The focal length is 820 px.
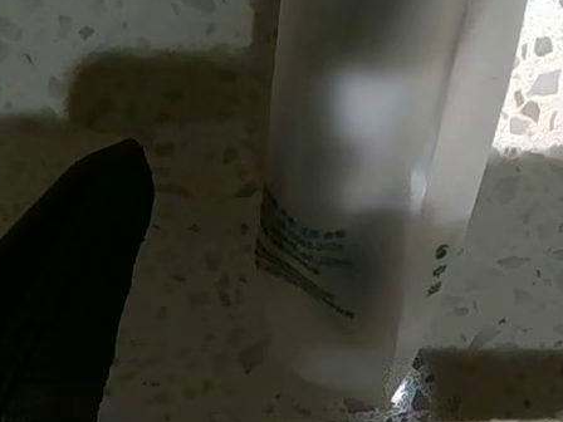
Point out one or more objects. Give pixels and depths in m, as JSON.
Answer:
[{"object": "stick", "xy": [395, 67], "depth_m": 0.091}]

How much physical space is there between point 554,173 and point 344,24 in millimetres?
65

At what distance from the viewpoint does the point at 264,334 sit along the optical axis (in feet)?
0.50

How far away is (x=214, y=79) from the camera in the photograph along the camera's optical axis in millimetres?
136

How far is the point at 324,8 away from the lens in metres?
0.09

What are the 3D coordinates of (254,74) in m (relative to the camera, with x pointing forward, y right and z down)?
(0.135, -0.004, -0.022)

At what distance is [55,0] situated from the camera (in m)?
0.13

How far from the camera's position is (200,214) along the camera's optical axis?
0.14 m

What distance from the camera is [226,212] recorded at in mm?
144

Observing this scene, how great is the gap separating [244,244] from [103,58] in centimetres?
3.9

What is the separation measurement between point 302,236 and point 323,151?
0.01 m

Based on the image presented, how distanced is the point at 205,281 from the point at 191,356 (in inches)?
0.61

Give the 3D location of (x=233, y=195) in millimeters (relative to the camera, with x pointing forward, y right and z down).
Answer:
(142, -8, -3)

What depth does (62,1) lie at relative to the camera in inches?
5.22

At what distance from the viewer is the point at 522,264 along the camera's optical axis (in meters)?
0.14
